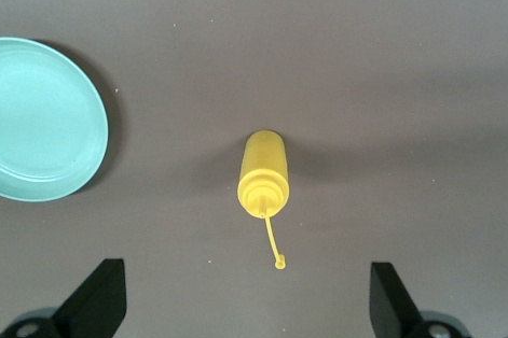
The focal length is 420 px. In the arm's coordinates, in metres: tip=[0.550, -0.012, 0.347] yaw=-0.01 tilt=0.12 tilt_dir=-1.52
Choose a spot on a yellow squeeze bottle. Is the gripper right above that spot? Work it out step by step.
Yellow squeeze bottle: pixel (262, 186)
Spot straight below the gripper: (264, 100)
Error right in the image ≈ 0.000 m
Error up in the image ≈ -0.051 m
Image right, in the arm's axes = (cos(yaw), sin(yaw)) = (cos(-0.01), sin(-0.01)) = (1.000, -0.010)
Image up, in the arm's axes = (-sin(yaw), cos(yaw)) = (0.010, 1.000)
Move = error right × image right + error up × image up = 0.000 × (1.000, -0.010) + (-0.051) × (0.010, 1.000) = (-0.001, -0.051) m
Goal = tip + move = (0.550, -0.012) + (-0.001, -0.051) = (0.549, -0.063) m
Distance to move = √((-0.001)² + (-0.051)²) = 0.051 m
Lined up (within 0.02 m)? 0.051 ≥ 0.02, so no
